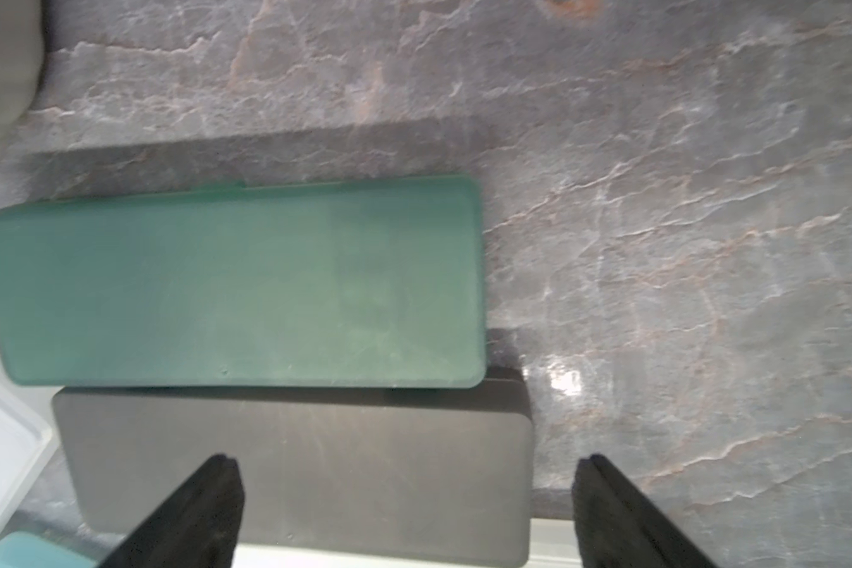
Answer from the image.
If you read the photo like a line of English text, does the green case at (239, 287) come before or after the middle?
before
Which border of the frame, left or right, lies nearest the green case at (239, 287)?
left
